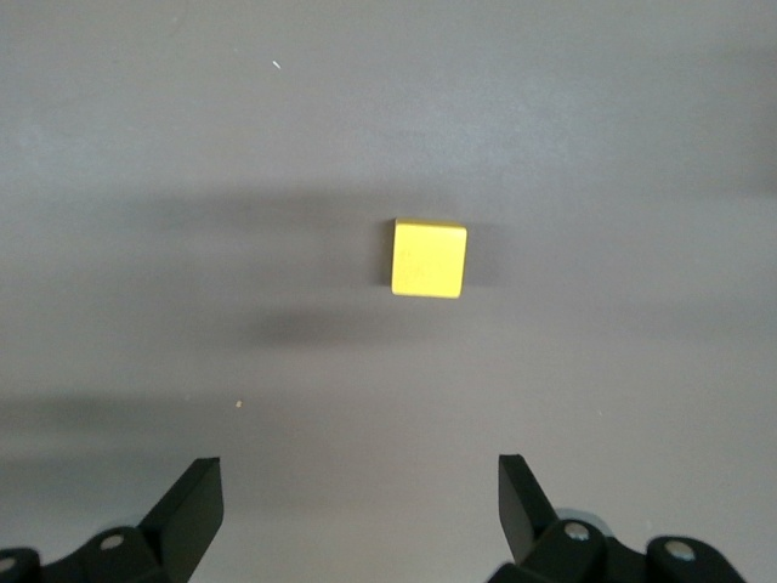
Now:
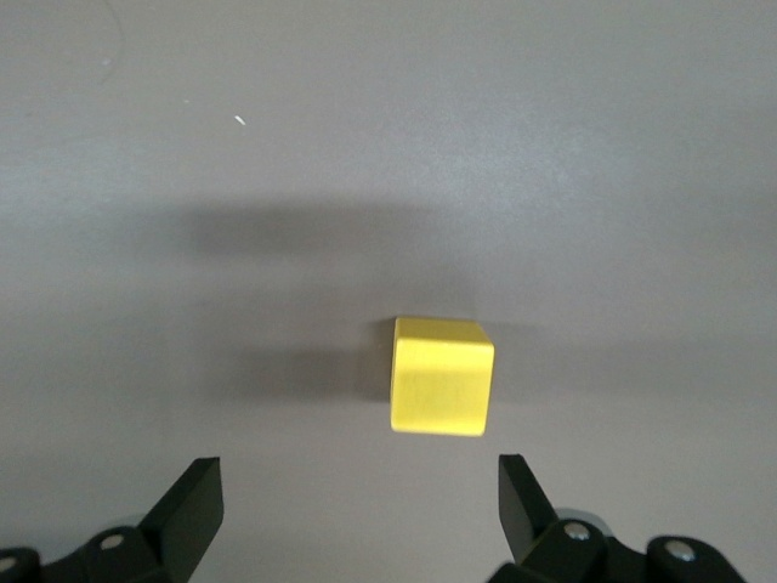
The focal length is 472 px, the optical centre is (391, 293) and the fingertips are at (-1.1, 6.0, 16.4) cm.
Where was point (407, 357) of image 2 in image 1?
[403, 237]
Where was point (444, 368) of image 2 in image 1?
[431, 245]
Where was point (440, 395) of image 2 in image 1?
[427, 266]
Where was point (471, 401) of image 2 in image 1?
[450, 270]
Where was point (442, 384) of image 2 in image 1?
[429, 257]
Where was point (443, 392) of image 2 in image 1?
[430, 264]
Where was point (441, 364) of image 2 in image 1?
[428, 242]
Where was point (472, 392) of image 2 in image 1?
[451, 263]
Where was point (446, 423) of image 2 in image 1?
[432, 287]
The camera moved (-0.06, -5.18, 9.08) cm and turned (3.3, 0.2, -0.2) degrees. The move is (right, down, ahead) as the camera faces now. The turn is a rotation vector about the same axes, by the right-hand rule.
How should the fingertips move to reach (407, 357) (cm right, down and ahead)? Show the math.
Same point in image 1: (403, 237)
Lens distortion: small
Without the rotation = (403, 237) rotated by (-3.3, -0.2, 0.2) degrees = (401, 264)
Disparity in y = 264 - 357 = -93 px
Pixels from centre = 264 - 293 = -29 px
Depth = (focal length * move down - pixels from centre * move ahead) / disparity = (472 * (-5.18) - (-29) * 9.08) / (-93) = (-2444.96 - (-263.32)) / (-93) = -2181.64 / (-93) = 23.5 cm
Right of the camera = (x - centre x) * depth / focal length = (407 - 391) * 23.5 / 472 = 0.8 cm
Down from the camera = (y - centre y) * depth / focal length = (357 - 293) * 23.5 / 472 = 3.2 cm
Offset = (right, down, depth) - fingertips = (0.8, 3.2, 23.5) - (-1.1, 6.0, 16.4) = (1.9, -2.8, 7.1) cm
If I closed now, would that point be between the fingertips? no
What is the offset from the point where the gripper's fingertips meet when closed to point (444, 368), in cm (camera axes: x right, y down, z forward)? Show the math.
Same point in image 1: (431, 245)
Lens distortion: small
Without the rotation = (431, 245) rotated by (-3.3, -0.2, 0.2) degrees = (429, 272)
Disparity in y = 272 - 368 = -96 px
Pixels from centre = 272 - 293 = -21 px
Depth = (focal length * move down - pixels from centre * move ahead) / disparity = (472 * (-5.18) - (-21) * 9.08) / (-96) = (-2444.96 - (-190.68)) / (-96) = -2254.28 / (-96) = 23.5 cm
Right of the camera = (x - centre x) * depth / focal length = (444 - 391) * 23.5 / 472 = 2.6 cm
Down from the camera = (y - centre y) * depth / focal length = (368 - 293) * 23.5 / 472 = 3.7 cm
Offset = (right, down, depth) - fingertips = (2.6, 3.7, 23.5) - (-1.1, 6.0, 16.4) = (3.7, -2.3, 7.1) cm
If I closed now, would that point be between the fingertips? no
